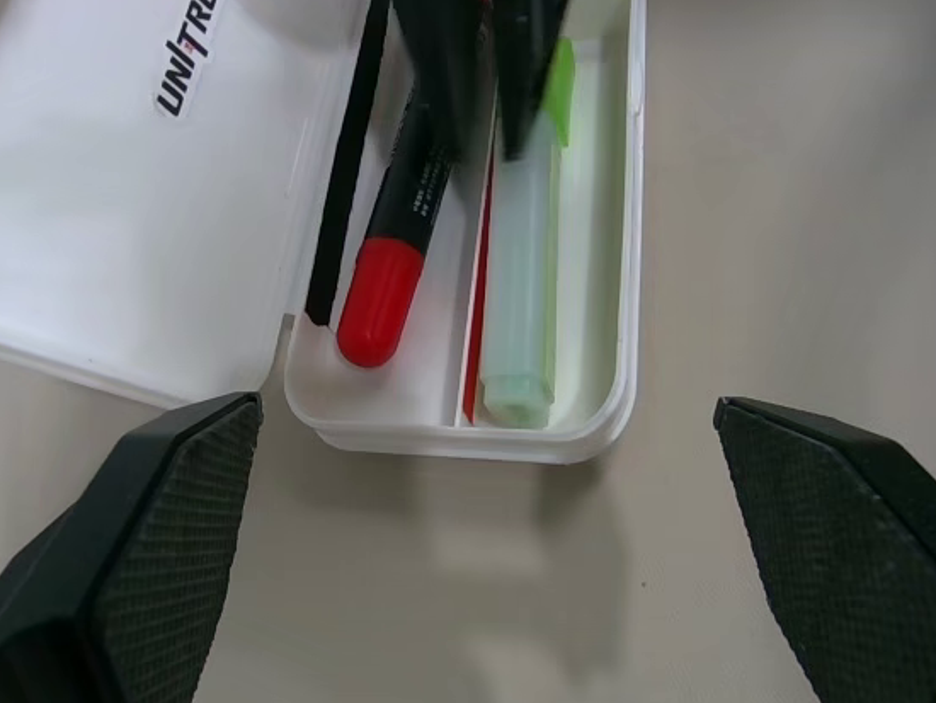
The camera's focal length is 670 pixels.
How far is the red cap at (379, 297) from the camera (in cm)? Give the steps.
Real size: about 3.1 cm
Edge pixels: (360, 364), (396, 240)
Size in pixels = sqrt((396 - 360)^2 + (364 - 240)^2) = 129 px
Depth = focal length * real size / size in pixels = 670 * 3.1 / 129 = 16.1 cm
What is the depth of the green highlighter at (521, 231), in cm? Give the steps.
Real size: about 1.5 cm
Edge pixels: (490, 230), (556, 234)
Size in pixels = sqrt((556 - 490)^2 + (234 - 230)^2) = 66 px
Depth = focal length * real size / size in pixels = 670 * 1.5 / 66 = 15.2 cm
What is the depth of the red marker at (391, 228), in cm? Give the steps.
Real size: about 1.5 cm
Edge pixels: (370, 222), (429, 240)
Size in pixels = sqrt((429 - 370)^2 + (240 - 222)^2) = 62 px
Depth = focal length * real size / size in pixels = 670 * 1.5 / 62 = 16.2 cm
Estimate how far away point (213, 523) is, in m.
0.081
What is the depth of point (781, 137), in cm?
16.2
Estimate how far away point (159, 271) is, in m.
0.143
